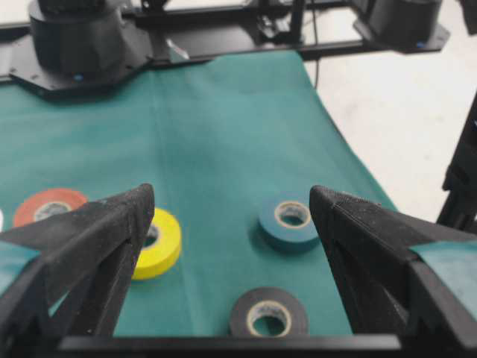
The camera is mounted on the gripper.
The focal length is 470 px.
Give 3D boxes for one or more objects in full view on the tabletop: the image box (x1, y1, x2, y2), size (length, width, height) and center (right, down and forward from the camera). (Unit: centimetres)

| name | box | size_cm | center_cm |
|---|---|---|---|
| black tape roll | [230, 287, 309, 337] | [6.5, 4.3, 2.1] | [2.4, 12.0, 41.5] |

